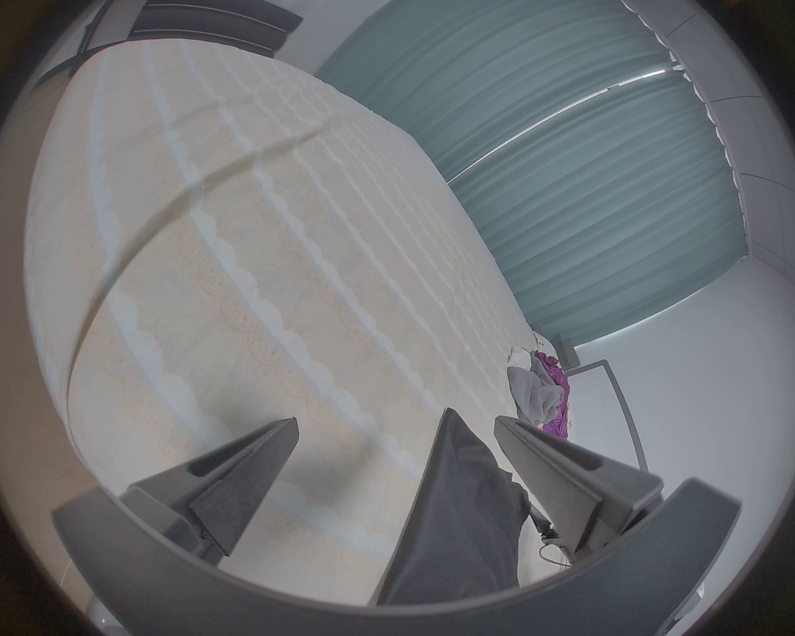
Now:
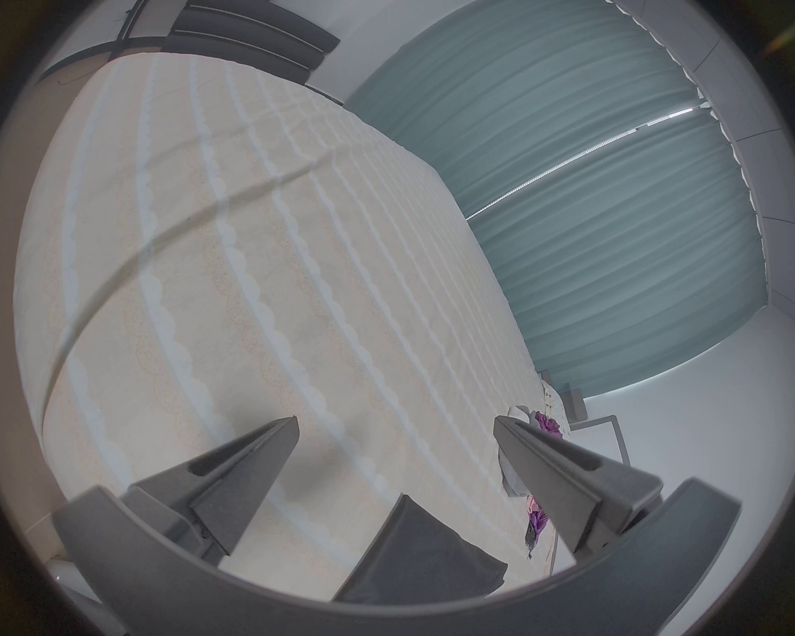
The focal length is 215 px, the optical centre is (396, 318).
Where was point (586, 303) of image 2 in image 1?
[568, 256]
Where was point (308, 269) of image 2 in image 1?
[337, 214]
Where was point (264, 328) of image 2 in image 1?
[315, 258]
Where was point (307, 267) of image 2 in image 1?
[336, 212]
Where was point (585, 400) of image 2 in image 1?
[576, 348]
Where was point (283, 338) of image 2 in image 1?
[331, 267]
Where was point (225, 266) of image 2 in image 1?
[270, 206]
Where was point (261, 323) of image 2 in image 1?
[311, 254]
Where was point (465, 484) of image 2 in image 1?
[489, 407]
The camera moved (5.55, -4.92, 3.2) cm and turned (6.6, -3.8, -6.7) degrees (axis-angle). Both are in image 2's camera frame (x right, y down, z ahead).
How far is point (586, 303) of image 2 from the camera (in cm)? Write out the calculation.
Same point in image 1: (568, 256)
Lens distortion: too large to triangulate
Estimated depth: about 116.0 cm
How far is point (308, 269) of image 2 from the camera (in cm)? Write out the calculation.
Same point in image 1: (337, 214)
Lens distortion: too large to triangulate
Estimated depth: about 22.0 cm
